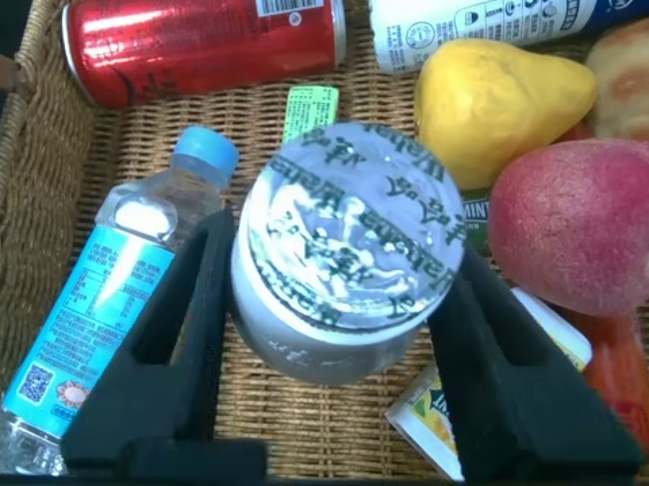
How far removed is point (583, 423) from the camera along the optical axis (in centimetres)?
8.1

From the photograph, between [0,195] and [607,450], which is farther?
[0,195]

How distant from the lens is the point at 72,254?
0.238 meters

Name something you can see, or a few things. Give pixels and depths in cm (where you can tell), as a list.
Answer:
- reddish fruit (596,222): 16.0 cm
- water bottle (104,336)
- red can (206,49): 23.3 cm
- pear (496,110): 20.0 cm
- white AD drink bottle (345,250): 8.7 cm

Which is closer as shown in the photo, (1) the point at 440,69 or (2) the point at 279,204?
(2) the point at 279,204

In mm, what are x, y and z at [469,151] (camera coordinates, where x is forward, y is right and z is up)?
(207, 66, 42)

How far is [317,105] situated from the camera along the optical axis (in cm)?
24.8

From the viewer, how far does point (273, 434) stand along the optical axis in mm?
219

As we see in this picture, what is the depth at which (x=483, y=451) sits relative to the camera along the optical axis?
0.092 meters

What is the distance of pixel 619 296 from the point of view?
16.4 centimetres

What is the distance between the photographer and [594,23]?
0.764ft

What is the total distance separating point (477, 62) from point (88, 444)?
8.29 inches

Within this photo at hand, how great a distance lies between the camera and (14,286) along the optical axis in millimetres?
194

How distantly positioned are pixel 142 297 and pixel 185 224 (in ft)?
0.120

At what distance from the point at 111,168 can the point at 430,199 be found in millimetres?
230

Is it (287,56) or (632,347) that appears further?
(287,56)

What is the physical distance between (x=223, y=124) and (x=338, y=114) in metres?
0.071

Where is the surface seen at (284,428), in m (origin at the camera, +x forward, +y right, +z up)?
(0.220, -0.020, -0.094)
